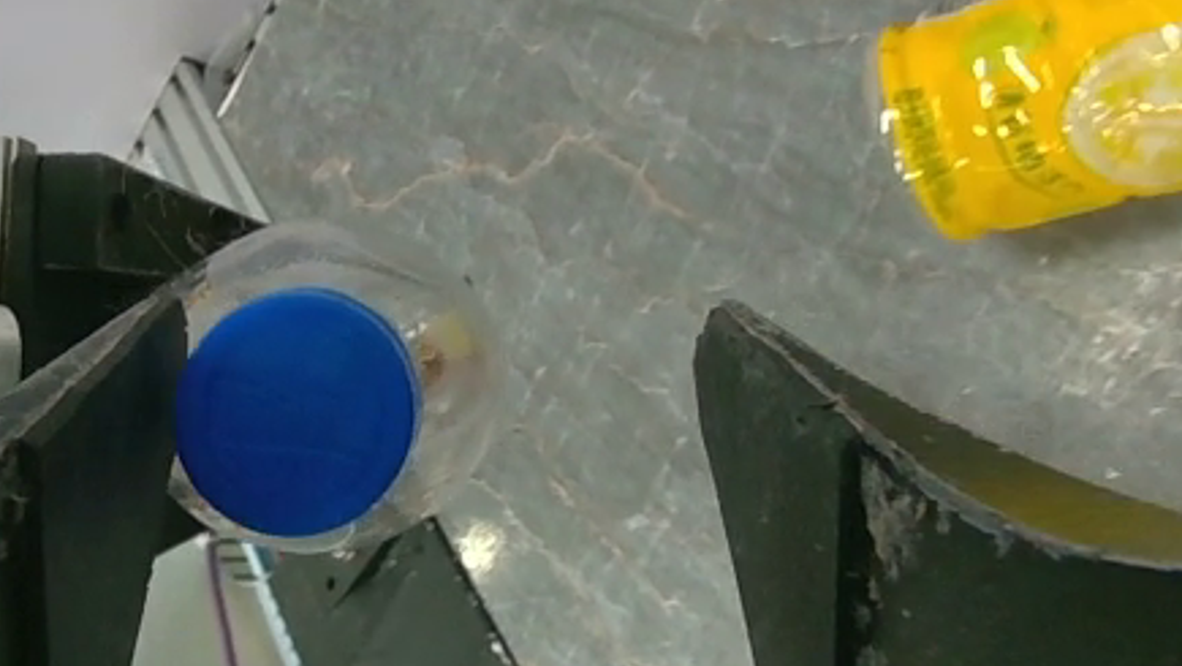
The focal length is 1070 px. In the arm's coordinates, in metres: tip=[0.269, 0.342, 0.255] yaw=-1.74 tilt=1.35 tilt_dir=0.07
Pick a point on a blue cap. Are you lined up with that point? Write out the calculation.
Blue cap: pixel (300, 398)
Spot straight below the gripper: (439, 325)
Error right in the image ≈ 0.001 m
Error up in the image ≈ -0.013 m
Image right, in the arm's axes = (cos(yaw), sin(yaw)) = (cos(-1.74), sin(-1.74)) = (-0.168, -0.986)
Image up, in the arm's axes = (-sin(yaw), cos(yaw)) = (0.986, -0.168)
Move = error right · image right + error up · image up = 0.001 · (-0.168, -0.986) + (-0.013) · (0.986, -0.168) = (-0.013, 0.001) m
New position = tip + move = (0.269, 0.342) + (-0.013, 0.001) = (0.256, 0.343) m
Distance to move = √((-0.013)² + 0.001²) = 0.013 m
Lined up (within 0.02 m)? 0.013 < 0.02, so yes
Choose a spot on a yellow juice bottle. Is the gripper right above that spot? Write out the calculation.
Yellow juice bottle: pixel (1150, 61)
Spot straight below the gripper: (439, 325)
Error right in the image ≈ 0.060 m
Error up in the image ≈ 0.083 m
Image right, in the arm's axes = (cos(yaw), sin(yaw)) = (cos(-1.74), sin(-1.74)) = (-0.168, -0.986)
Image up, in the arm's axes = (-sin(yaw), cos(yaw)) = (0.986, -0.168)
Move = error right · image right + error up · image up = 0.060 · (-0.168, -0.986) + 0.083 · (0.986, -0.168) = (0.072, -0.073) m
New position = tip + move = (0.269, 0.342) + (0.072, -0.073) = (0.341, 0.269) m
Distance to move = √(0.072² + (-0.073)²) = 0.103 m
Lined up (within 0.02 m)? 0.103 ≥ 0.02, so no
